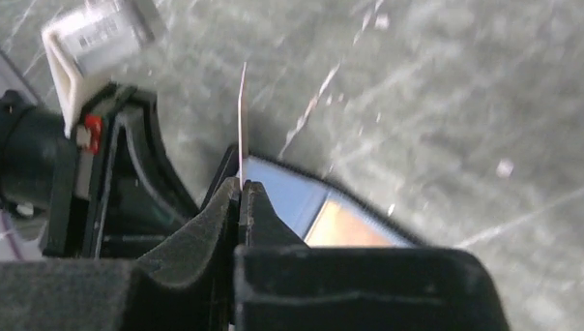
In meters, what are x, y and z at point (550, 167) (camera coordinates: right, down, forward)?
(0.135, 0.001, 0.230)

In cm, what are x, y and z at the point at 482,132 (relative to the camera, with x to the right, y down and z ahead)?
(10.7, -1.9, 24.3)

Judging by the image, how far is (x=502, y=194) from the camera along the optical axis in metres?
0.241

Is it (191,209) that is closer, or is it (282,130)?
(191,209)

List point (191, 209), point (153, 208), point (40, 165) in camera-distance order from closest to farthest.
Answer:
point (40, 165) < point (153, 208) < point (191, 209)

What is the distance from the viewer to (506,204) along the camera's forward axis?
0.241 m

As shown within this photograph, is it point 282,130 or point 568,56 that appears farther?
point 282,130

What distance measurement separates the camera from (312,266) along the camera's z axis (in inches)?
1.35

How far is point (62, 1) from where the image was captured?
1.385 feet

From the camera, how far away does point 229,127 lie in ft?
1.072

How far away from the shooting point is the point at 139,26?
7.34 inches

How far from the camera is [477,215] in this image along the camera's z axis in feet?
0.814

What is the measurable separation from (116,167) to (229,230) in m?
0.148

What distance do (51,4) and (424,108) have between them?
0.412m

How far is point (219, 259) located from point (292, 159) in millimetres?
222

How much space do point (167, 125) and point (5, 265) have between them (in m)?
0.339

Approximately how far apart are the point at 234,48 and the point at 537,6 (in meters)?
0.199

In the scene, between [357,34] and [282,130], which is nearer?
[357,34]

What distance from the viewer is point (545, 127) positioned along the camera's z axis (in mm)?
229

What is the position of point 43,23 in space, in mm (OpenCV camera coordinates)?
(-278, -158, 440)

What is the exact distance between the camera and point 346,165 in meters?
0.283

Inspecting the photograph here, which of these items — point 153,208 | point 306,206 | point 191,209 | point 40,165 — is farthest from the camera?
point 306,206

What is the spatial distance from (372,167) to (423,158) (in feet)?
0.106
